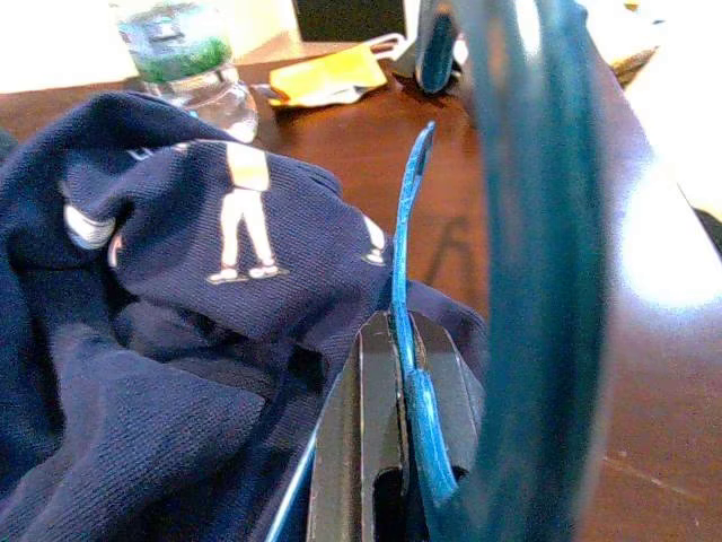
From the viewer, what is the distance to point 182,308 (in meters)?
0.156

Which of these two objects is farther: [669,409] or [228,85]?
[228,85]

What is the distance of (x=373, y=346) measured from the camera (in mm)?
86

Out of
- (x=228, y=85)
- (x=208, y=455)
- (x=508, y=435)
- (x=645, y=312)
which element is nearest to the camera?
(x=508, y=435)

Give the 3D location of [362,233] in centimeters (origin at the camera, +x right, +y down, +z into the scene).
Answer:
(0.1, -1.0, 14.3)

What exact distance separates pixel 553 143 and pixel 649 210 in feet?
0.607

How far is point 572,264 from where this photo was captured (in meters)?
0.074

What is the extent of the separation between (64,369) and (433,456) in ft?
0.388

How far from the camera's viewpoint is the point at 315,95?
0.386m

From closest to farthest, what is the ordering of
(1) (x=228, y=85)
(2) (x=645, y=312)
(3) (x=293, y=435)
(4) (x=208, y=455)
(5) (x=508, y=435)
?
(5) (x=508, y=435) < (4) (x=208, y=455) < (3) (x=293, y=435) < (2) (x=645, y=312) < (1) (x=228, y=85)

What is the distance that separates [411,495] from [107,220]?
14.0cm

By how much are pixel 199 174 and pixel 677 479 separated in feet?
0.552

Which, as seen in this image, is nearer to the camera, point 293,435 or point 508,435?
point 508,435

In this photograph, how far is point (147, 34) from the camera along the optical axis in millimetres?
299

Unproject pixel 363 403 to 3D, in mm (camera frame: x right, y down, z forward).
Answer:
(1, 22, 75)

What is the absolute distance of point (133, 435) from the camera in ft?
0.329

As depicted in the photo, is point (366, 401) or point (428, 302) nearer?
point (366, 401)

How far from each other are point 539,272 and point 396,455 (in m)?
0.034

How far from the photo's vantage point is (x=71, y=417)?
0.372ft

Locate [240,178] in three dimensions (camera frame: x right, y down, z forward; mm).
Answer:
(-37, -28, 146)

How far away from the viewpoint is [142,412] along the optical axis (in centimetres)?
10.0

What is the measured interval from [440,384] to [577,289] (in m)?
0.027

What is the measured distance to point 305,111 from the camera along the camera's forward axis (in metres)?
0.383
